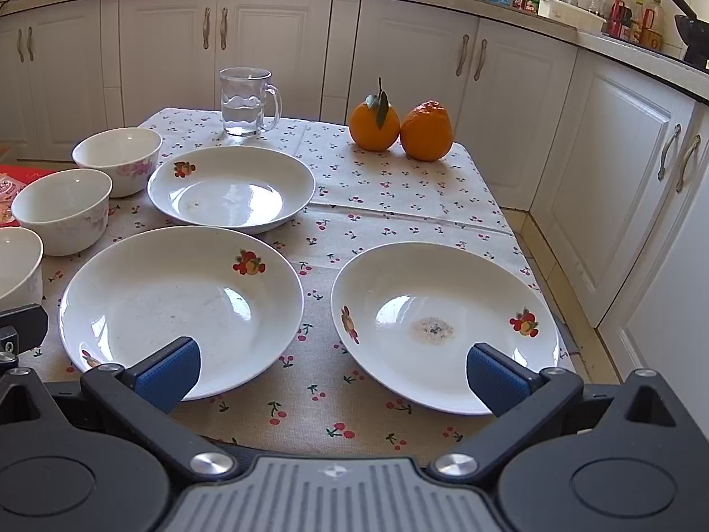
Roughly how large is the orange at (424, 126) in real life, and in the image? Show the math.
Actual size ≈ 8.5 cm
Edges: (419, 105), (432, 160)
Apparent size = √((432 - 419)² + (160 - 105)²) = 57 px
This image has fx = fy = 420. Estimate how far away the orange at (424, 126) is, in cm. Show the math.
Depth = focal length × actual size / apparent size = 420 × 8.5 / 57 = 62.6 cm
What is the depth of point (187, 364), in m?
0.114
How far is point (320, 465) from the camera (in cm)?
5.8
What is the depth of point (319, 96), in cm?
130.7
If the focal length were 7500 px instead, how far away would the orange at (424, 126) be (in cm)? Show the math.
Depth = focal length × actual size / apparent size = 7500 × 8.5 / 57 = 1118.4 cm
